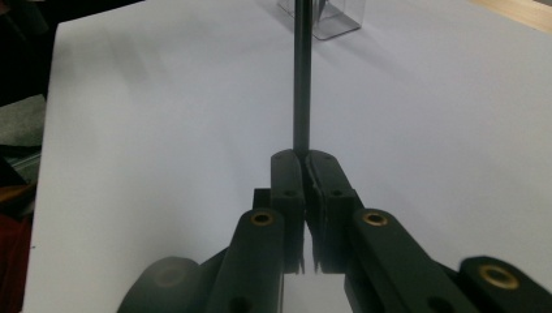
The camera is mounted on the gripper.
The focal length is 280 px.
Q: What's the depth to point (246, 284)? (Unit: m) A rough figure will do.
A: Maybe 0.05 meters.
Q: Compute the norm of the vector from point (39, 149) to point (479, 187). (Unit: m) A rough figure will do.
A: I get 1.56 meters.
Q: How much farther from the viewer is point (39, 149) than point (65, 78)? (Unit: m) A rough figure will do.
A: by 0.89 meters
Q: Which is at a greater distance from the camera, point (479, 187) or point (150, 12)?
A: That's point (150, 12).
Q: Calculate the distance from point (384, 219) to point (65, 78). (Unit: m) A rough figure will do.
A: Looks like 0.40 meters.
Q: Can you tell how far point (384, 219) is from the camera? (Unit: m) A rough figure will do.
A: Roughly 0.07 meters.
